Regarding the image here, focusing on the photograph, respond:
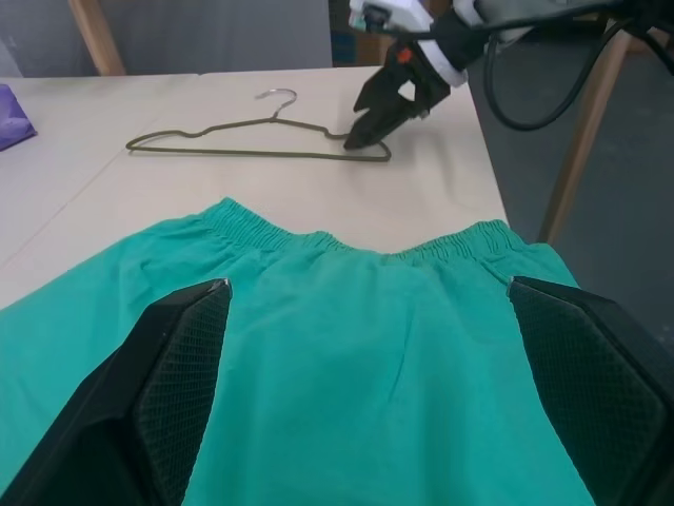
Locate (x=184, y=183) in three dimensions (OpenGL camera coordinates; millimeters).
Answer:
(-137, 64, -371)

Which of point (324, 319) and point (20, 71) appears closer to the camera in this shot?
point (324, 319)

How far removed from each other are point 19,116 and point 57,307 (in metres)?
0.331

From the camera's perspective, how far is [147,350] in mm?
68

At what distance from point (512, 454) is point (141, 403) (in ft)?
0.515

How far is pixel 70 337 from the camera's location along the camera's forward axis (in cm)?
23.7

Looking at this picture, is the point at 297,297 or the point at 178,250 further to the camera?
the point at 178,250

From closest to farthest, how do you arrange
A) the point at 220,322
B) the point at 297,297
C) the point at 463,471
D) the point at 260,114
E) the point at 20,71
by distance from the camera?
the point at 220,322
the point at 463,471
the point at 297,297
the point at 260,114
the point at 20,71

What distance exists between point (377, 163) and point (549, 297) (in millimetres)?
305

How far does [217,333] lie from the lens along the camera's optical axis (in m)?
0.095

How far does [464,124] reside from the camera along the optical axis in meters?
0.421

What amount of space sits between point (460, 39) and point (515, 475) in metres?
0.299

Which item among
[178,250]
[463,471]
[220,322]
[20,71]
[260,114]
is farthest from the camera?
[20,71]

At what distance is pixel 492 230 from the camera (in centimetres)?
26.9

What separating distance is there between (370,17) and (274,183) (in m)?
0.156

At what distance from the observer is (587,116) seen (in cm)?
55.9

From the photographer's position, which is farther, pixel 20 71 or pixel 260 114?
pixel 20 71

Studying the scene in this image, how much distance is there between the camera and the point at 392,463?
16.4 cm

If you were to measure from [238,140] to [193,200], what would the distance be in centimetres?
10.7

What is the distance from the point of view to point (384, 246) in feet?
0.976

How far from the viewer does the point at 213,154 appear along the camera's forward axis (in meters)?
0.410

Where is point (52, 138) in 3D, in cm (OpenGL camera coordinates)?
(-32.8, 13.5, -47.0)

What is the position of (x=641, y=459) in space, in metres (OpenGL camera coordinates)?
(0.046, -0.031, -0.061)
